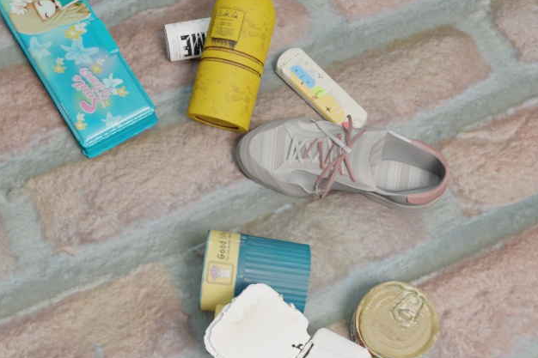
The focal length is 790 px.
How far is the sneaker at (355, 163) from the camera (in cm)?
83.8
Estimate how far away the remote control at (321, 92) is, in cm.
90.8
